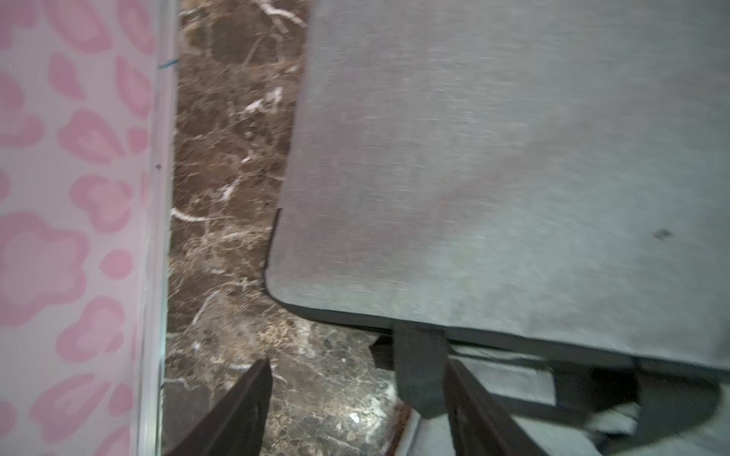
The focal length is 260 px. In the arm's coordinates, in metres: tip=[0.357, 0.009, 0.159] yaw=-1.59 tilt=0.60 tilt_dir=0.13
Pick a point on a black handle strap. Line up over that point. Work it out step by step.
Black handle strap: pixel (418, 374)
Spot straight below the gripper: (368, 325)
Error right in the picture ≈ 0.031 m
Error up in the picture ≈ -0.027 m
Picture right, in the arm's axes = (cos(yaw), sin(yaw)) = (cos(-1.59), sin(-1.59)) = (-0.019, -1.000)
Picture up, in the arm's axes = (-sin(yaw), cos(yaw)) = (1.000, -0.019)
Move = error right × picture right + error up × picture up = 0.031 × (-0.019, -1.000) + (-0.027) × (1.000, -0.019) = (-0.028, -0.030) m
New position = tip + move = (0.357, 0.009) + (-0.028, -0.030) = (0.329, -0.021) m
Length of the move = √((-0.028)² + (-0.030)²) = 0.041 m
Lined up already (within 0.02 m)? 0.041 ≥ 0.02, so no
